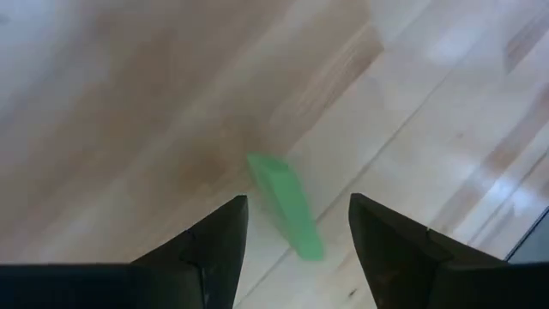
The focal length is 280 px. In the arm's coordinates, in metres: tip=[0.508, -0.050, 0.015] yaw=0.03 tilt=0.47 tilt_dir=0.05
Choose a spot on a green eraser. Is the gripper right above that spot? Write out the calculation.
Green eraser: at (275, 176)
Where the gripper would land: (275, 183)
Offset right in the image: about 0.000 m
Offset up in the image: about 0.004 m
Image right, in the arm's axes = (cos(yaw), sin(yaw)) = (cos(0.03), sin(0.03)) = (1.000, 0.030)
Image up, in the arm's axes = (-sin(yaw), cos(yaw)) = (-0.030, 1.000)
Move = offset right * image right + offset up * image up = 0.000 * (1.000, 0.030) + 0.004 * (-0.030, 1.000) = (0.000, 0.004) m
Goal = tip + move = (0.508, -0.050) + (0.000, 0.004) = (0.508, -0.046) m
Distance to move = sqrt(0.000^2 + 0.004^2) = 0.004 m
Lined up (within 0.02 m)? 0.004 < 0.02, so yes
